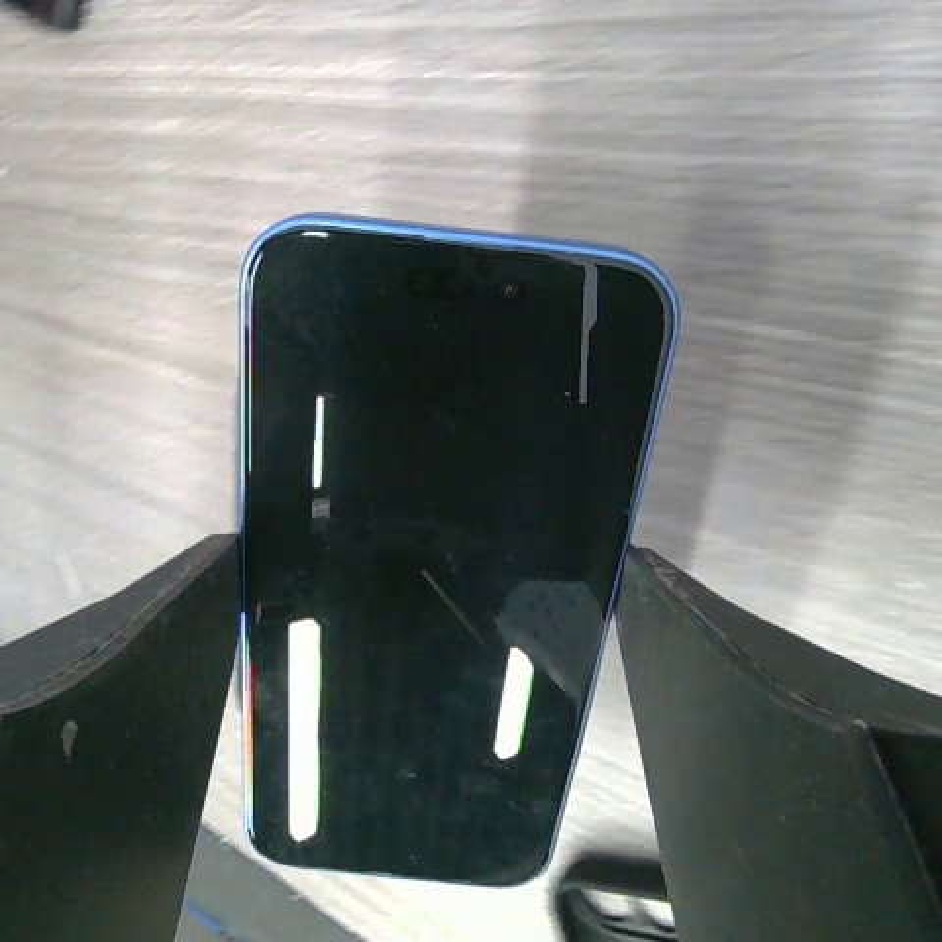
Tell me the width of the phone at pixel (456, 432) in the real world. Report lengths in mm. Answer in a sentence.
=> From the image, the width of the phone at pixel (456, 432) is estimated at 70 millimetres.
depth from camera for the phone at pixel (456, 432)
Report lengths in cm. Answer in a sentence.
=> In this image, the depth of the phone at pixel (456, 432) is roughly 13.3 centimetres.
